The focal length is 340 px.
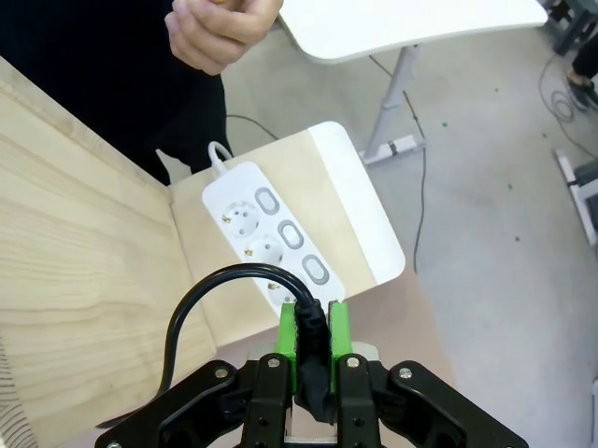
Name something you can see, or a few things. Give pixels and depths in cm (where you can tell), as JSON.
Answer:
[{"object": "white side table", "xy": [411, 23], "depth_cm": 50.3}, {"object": "white power strip", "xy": [272, 234], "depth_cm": 33.0}, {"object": "cord", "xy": [176, 323]}]

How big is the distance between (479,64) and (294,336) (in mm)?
1969

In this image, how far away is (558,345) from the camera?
1.212 m

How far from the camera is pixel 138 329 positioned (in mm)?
208

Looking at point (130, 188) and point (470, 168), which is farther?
point (470, 168)

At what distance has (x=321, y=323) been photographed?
0.441 ft

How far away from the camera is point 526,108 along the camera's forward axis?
4.805ft

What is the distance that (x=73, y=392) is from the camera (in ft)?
0.391

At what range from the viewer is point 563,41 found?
1.446 metres

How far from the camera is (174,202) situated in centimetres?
38.1

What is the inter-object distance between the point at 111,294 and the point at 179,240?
184mm

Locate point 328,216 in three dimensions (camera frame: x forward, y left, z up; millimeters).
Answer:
(370, -31, 17)

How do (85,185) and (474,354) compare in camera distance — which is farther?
(474,354)

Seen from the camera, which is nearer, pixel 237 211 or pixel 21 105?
pixel 21 105

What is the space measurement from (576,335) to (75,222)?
190.8 centimetres

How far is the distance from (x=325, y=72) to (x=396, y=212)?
759 millimetres

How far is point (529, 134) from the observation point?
1.429 meters

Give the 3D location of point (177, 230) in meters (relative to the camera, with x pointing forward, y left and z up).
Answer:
(0.375, 0.142, 0.002)
